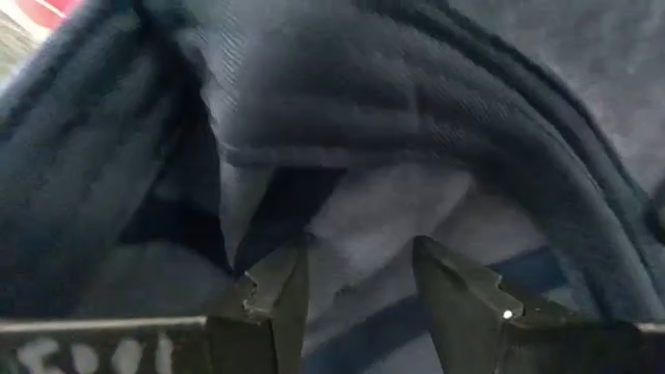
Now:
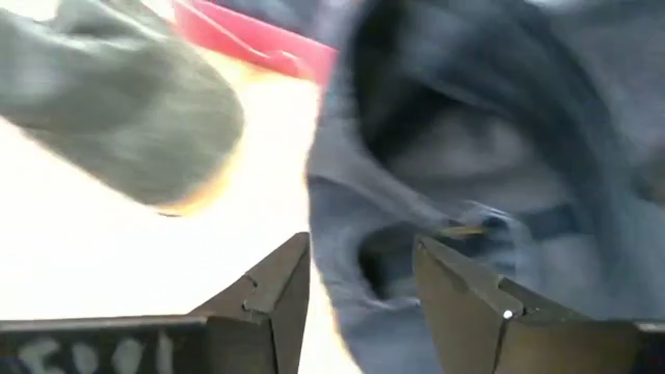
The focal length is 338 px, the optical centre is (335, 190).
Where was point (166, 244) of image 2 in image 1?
out of view
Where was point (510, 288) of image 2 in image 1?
on the gripper
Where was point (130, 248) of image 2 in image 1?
out of view
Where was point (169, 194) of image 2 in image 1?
out of view
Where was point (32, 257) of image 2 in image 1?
out of view
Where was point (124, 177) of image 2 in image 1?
out of view
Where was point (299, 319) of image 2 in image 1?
on the gripper
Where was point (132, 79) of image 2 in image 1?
out of view
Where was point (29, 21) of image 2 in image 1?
out of view
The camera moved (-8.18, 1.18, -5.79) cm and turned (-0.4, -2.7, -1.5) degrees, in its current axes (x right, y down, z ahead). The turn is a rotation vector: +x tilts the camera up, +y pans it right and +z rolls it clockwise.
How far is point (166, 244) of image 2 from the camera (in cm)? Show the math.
In image 1: out of view, so can't triangulate
Estimated depth: about 29.5 cm
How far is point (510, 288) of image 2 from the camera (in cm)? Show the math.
In image 1: it moves with the camera, so can't triangulate
Estimated depth: about 7.0 cm
